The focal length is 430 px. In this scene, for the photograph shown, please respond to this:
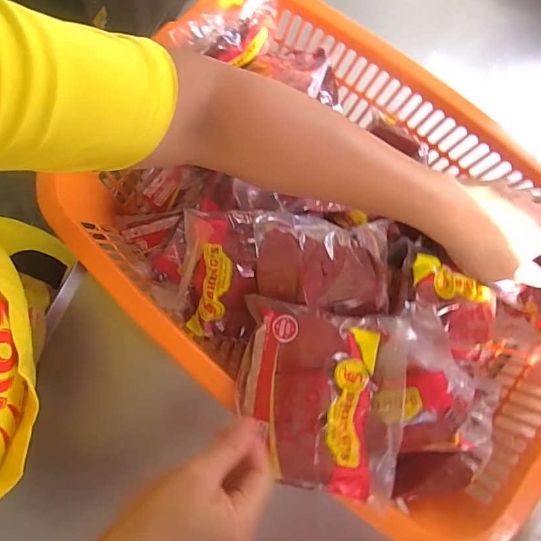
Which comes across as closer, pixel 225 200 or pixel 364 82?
pixel 225 200

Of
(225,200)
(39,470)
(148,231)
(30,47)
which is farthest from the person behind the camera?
(39,470)

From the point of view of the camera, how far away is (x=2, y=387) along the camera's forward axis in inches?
10.30

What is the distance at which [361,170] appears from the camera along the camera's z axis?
0.324 metres

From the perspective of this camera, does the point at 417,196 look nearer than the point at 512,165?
Yes

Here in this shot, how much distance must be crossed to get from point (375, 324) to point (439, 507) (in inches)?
7.10

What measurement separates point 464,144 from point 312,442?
344mm

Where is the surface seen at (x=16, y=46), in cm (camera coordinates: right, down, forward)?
(-12.6, -11.2, 19.2)

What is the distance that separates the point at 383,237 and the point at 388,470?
198 mm

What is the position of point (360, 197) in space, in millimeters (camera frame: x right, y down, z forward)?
(68, -58, 340)

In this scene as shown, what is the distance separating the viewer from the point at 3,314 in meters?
0.252

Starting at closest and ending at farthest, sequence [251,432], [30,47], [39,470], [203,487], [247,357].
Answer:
1. [30,47]
2. [203,487]
3. [251,432]
4. [247,357]
5. [39,470]

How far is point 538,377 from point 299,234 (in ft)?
0.928

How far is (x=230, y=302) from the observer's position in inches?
15.87

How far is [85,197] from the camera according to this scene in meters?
0.430

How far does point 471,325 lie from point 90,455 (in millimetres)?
514

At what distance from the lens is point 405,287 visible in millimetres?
425

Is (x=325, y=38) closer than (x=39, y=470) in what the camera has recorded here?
Yes

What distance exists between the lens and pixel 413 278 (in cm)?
42.5

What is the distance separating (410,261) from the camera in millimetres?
419

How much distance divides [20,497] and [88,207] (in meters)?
0.405

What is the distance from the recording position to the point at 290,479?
1.183ft

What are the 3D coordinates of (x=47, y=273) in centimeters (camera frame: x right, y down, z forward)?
(-27.2, 0.2, 50.3)
